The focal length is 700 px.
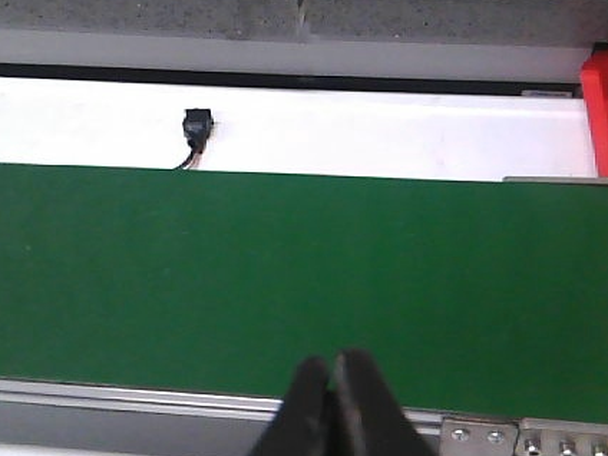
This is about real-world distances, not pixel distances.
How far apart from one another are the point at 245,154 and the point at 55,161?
149 millimetres

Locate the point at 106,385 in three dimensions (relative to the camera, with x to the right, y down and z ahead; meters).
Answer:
(-0.093, 0.074, 0.338)

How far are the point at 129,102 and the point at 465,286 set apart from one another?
1.185 feet

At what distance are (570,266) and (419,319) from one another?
0.276 feet

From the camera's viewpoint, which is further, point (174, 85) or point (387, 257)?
point (174, 85)

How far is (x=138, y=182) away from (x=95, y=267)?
6.5 centimetres

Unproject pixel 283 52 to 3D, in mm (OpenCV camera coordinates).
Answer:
(-17, -143, 573)

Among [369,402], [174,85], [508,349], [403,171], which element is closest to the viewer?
[369,402]

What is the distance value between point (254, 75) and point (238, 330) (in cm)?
32.0

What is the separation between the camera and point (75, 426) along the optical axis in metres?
0.37

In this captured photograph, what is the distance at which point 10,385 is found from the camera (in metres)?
0.35

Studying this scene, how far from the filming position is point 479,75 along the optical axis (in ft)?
1.83

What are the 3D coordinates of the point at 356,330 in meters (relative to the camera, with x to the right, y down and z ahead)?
(0.026, 0.050, 0.343)

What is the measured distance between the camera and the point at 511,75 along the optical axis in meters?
0.55

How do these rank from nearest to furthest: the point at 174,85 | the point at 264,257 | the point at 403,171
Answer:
the point at 264,257, the point at 403,171, the point at 174,85

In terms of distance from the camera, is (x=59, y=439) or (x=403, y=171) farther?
(x=403, y=171)

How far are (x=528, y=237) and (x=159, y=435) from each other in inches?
8.56

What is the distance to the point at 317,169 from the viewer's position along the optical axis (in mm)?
523

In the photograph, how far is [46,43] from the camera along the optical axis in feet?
2.00

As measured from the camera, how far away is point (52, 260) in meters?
0.39

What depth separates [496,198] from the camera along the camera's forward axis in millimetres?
391

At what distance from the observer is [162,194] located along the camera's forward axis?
420mm

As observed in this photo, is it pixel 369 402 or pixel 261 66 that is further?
pixel 261 66
